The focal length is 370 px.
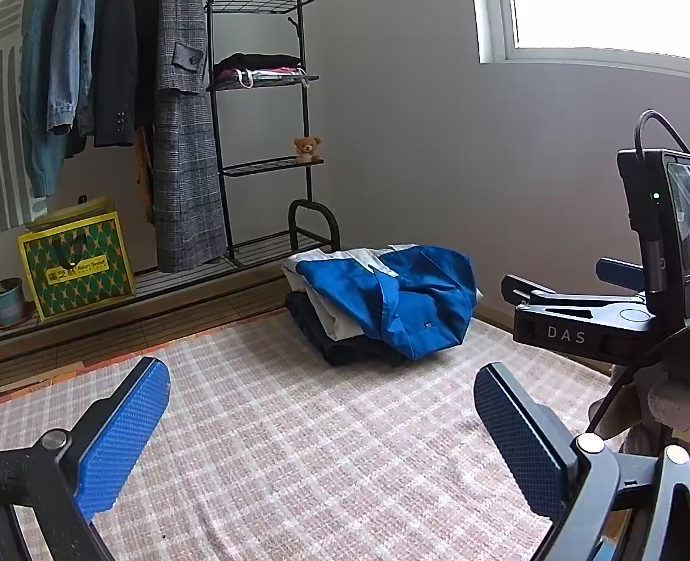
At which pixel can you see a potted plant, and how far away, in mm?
[4, 296], 761 mm

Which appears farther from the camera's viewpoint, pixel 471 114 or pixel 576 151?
pixel 471 114

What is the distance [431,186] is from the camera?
1399 millimetres

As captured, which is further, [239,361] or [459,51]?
[459,51]

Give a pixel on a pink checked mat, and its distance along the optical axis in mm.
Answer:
(287, 449), 429 mm

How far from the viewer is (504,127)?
3.480 feet

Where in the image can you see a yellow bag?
(79,264)

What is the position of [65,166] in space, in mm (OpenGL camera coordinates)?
(-938, 373, -931)

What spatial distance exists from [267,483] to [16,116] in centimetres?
111.8

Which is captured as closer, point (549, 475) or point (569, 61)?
point (549, 475)

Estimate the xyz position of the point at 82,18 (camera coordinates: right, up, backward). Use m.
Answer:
(-0.612, 0.616, -0.532)

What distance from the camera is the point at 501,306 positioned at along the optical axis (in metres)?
1.259

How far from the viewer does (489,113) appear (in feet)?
3.557

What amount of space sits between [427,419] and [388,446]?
0.241 ft

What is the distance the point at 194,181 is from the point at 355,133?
917 mm

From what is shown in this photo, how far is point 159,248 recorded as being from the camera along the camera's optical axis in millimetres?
940

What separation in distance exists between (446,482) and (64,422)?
0.565m

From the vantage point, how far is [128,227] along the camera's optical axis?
1166 mm

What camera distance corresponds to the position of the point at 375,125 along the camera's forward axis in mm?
1525

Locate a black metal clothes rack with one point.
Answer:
[210,91]

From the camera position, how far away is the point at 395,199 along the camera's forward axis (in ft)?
5.181
